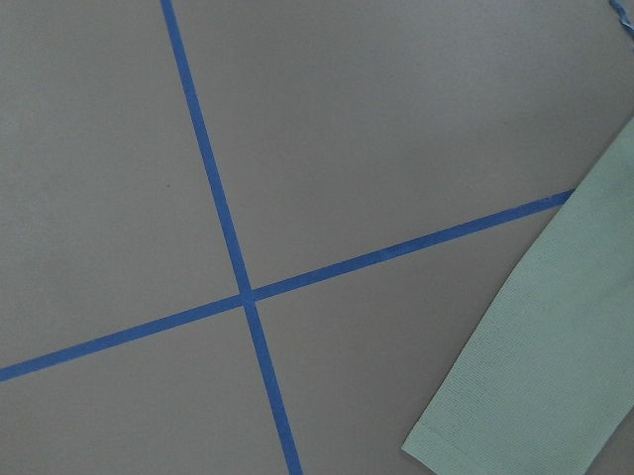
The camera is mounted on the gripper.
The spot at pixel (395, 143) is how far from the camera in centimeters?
About 39.8 cm from the camera.
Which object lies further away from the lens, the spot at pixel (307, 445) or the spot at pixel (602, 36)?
The spot at pixel (602, 36) is farther.
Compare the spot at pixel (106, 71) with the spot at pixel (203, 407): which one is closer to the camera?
I'd say the spot at pixel (203, 407).
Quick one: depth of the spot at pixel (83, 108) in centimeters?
Approximately 40.8 cm.
